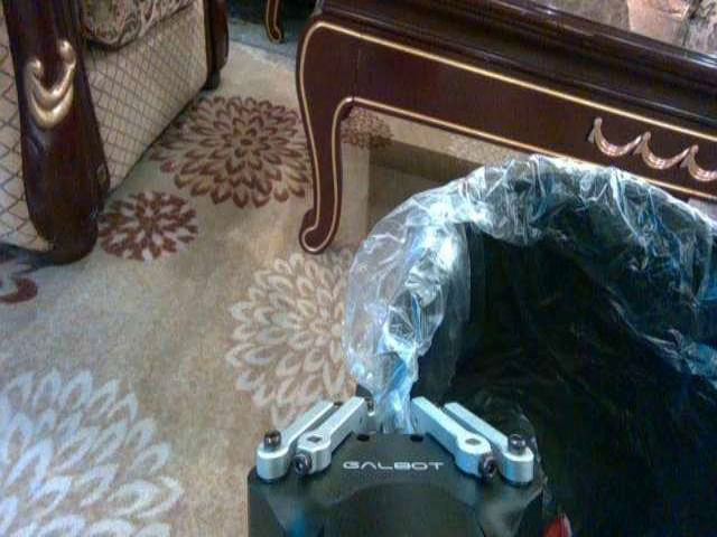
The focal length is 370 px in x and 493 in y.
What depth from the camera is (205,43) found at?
1.23 meters

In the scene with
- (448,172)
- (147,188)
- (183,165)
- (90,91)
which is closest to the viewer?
(90,91)

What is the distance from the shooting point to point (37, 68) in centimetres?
58.3

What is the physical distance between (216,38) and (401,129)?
0.73 metres

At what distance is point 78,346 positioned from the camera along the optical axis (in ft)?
2.10

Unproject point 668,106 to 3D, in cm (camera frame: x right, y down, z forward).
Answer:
(61.4, -24.2, 72.6)

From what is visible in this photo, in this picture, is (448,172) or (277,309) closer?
(277,309)

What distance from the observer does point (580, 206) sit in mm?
203

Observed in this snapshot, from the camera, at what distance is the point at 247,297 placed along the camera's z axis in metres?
0.79

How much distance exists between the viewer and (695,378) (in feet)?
0.68

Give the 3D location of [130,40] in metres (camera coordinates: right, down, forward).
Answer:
(-0.505, -0.369, 0.783)

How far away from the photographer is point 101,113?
2.477ft

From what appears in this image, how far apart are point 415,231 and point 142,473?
555mm

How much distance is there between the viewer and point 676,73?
68.5 cm

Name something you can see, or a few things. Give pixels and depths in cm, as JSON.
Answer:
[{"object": "bag", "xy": [416, 280], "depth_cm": 17.2}]

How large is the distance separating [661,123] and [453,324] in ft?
2.70

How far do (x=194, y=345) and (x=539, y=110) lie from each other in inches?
30.17

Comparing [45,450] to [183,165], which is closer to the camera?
[45,450]
